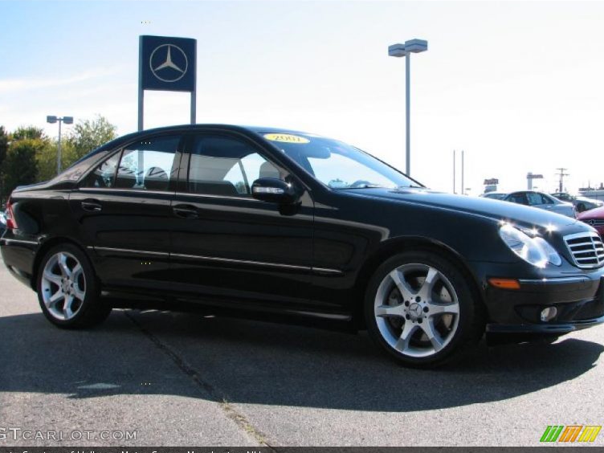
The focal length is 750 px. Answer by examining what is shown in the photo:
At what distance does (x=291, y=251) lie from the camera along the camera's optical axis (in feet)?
16.1

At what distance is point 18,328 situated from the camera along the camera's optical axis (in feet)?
19.9

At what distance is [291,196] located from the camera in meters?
4.91

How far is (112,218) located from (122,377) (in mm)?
1754

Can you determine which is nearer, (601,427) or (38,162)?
(601,427)

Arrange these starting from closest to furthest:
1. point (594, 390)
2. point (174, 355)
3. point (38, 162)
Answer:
point (594, 390), point (174, 355), point (38, 162)

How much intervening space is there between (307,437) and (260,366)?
1.40 metres

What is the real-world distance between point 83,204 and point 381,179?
7.75 feet

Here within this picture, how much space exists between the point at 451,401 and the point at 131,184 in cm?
315

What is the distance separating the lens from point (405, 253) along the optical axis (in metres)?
4.56

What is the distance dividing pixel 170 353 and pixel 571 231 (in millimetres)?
2713

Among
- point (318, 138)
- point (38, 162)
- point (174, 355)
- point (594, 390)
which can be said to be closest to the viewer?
point (594, 390)

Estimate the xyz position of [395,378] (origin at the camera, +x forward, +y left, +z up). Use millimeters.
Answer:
(4317, -537, -873)

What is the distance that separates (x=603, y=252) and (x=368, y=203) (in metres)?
1.64

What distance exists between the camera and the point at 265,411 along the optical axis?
12.0ft

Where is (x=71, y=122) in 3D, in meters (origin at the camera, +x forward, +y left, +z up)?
(52.06, 15.94, 7.21)

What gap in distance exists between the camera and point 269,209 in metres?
5.01

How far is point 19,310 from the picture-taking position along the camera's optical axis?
23.3 ft

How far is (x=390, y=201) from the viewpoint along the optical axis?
473 cm

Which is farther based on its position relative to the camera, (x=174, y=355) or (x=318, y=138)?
(x=318, y=138)

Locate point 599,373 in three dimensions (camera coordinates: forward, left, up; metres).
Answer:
(4.41, -1.75, -0.86)

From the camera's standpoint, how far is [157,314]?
6.88 metres

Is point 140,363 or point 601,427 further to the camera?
point 140,363
